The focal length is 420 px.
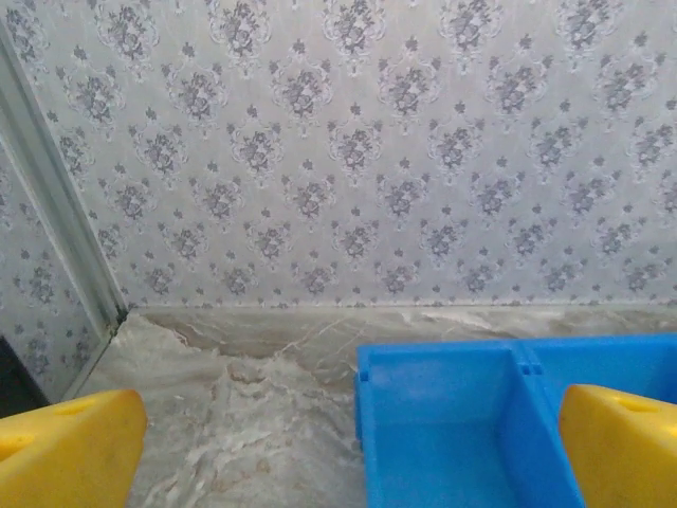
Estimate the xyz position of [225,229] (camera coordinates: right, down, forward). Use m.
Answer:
(-0.157, -0.034, 0.554)

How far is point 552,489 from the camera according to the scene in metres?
0.32

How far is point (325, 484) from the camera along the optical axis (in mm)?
396

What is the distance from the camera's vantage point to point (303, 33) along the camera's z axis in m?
0.42

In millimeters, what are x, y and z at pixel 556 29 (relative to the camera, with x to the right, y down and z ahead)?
(216, -229, 416)

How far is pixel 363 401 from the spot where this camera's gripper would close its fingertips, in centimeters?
26.8

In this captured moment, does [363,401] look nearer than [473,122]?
Yes

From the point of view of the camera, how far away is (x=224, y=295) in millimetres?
619

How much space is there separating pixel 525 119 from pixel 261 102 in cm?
29.7

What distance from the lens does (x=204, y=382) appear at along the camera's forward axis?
1.634 ft

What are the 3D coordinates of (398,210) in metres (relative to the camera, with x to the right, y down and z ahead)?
(0.070, -0.057, 0.534)

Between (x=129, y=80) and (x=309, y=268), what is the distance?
0.31m

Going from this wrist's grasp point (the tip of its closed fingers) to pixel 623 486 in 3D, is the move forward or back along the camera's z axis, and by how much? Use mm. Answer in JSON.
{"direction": "back", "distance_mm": 21}

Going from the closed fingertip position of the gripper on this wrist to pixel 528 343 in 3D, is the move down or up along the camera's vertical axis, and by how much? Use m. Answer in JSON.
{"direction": "down", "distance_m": 0.049}

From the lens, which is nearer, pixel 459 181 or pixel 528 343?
pixel 528 343

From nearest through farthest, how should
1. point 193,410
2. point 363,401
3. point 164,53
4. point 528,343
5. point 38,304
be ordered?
1. point 363,401
2. point 528,343
3. point 164,53
4. point 193,410
5. point 38,304

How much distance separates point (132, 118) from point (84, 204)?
0.485ft

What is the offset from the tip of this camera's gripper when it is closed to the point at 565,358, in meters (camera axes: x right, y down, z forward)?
(0.210, 0.064, 0.299)

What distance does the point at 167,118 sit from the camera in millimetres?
473

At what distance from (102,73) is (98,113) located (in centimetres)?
4.7

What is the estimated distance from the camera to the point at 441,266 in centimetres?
58.2

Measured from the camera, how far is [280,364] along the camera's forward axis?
51.8cm

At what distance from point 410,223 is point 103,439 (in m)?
0.49

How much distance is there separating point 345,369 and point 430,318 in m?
0.15

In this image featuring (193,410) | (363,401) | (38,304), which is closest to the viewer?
(363,401)

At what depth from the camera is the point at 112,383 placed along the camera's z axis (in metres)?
0.50

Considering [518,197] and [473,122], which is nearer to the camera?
[473,122]
